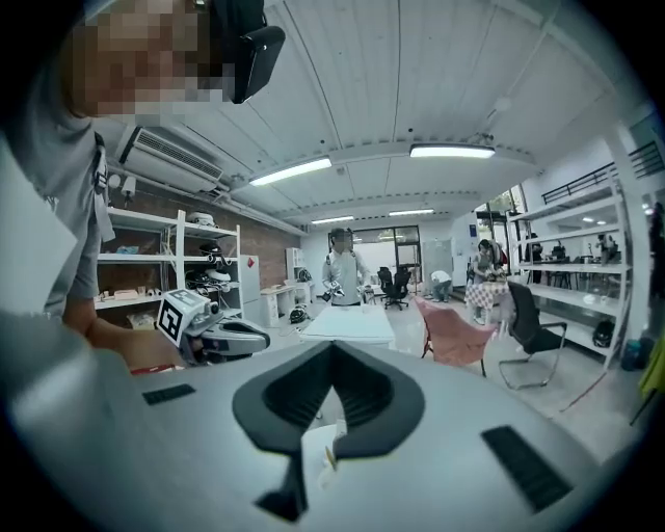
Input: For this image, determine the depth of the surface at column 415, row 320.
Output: 2.77 m
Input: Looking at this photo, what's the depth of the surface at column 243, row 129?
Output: 1.31 m
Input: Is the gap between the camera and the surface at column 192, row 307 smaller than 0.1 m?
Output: no
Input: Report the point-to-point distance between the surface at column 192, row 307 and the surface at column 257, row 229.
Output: 3.95 m
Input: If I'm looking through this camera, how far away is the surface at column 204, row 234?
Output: 2.00 m
